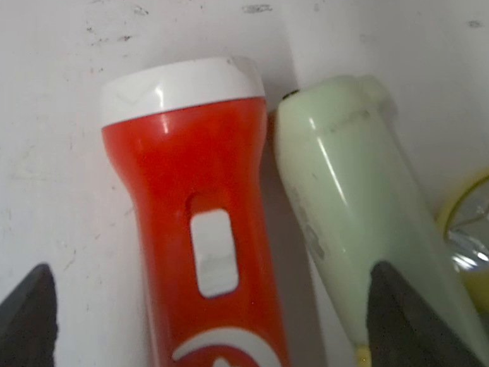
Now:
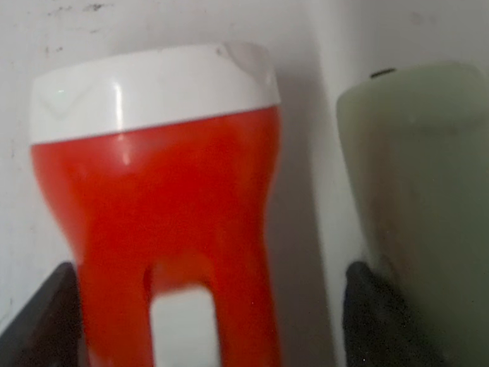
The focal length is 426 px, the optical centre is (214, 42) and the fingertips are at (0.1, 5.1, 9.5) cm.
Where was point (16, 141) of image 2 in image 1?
[73, 136]
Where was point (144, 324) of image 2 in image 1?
[187, 234]
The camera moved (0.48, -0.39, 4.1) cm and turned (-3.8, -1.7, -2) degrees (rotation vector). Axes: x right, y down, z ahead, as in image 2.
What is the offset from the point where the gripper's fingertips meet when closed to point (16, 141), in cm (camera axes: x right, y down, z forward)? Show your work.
Same point in image 1: (73, 136)
Lens distortion: small
Without the rotation = (73, 136) rotated by (3.8, 1.7, 2) degrees = (86, 101)
Parallax in x = 86 - 16 = 70 px
Pixels from centre = 86 - 214 = -128 px
Depth = (focal length * move right - pixels from centre * move ahead) / parallax = (426 * 0.48 - (-128) * 4.1) / 70 = (204.48 - (-524.8)) / 70 = 729.28 / 70 = 10.4 cm
Right of the camera = (x - centre x) * depth / focal length = (16 - 214) * 10.4 / 426 = -4.8 cm
Down from the camera = (y - centre y) * depth / focal length = (141 - 42) * 10.4 / 426 = 2.4 cm
From the fingertips = (right, down, depth) - fingertips = (-4.8, 2.4, 10.4) - (0.1, 5.1, 9.5) = (-4.9, -2.7, 0.9) cm
Between the fingers? no
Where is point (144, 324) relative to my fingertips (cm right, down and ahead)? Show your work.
Same point in image 1: (187, 234)
Lens distortion: small
Without the rotation = (187, 234) rotated by (3.8, 1.7, 2) degrees = (194, 200)
Parallax in y = 200 - 324 = -124 px
Pixels from centre = 200 - 42 = 158 px
Depth = (focal length * move down - pixels from centre * move ahead) / parallax = (426 * (-0.39) - 158 * 4.1) / (-124) = (-166.14 - 647.8) / (-124) = -813.94 / (-124) = 6.6 cm
Right of the camera ≈ -1.1 cm
Down from the camera ≈ 4.1 cm
From the fingertips = (right, down, depth) - fingertips = (-1.1, 4.1, 6.6) - (0.1, 5.1, 9.5) = (-1.2, -1.0, -2.9) cm
Between the fingers? no
